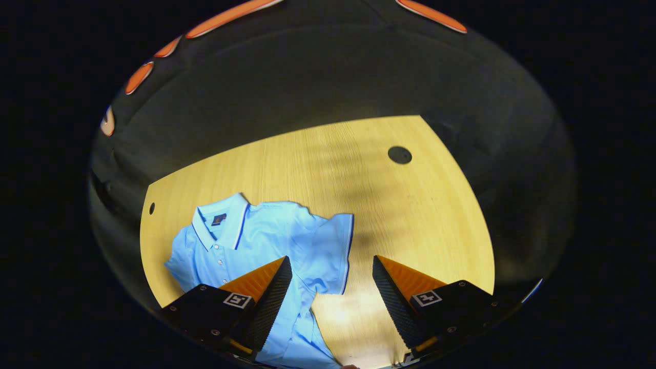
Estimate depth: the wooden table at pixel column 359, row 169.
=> Approximately 31.7 centimeters
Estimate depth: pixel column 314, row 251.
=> Approximately 24.5 centimeters
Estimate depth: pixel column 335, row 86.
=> Approximately 26.2 centimeters
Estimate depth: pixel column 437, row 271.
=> Approximately 19.7 centimeters
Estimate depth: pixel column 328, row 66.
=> Approximately 21.1 centimeters
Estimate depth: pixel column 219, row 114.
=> Approximately 26.0 centimeters
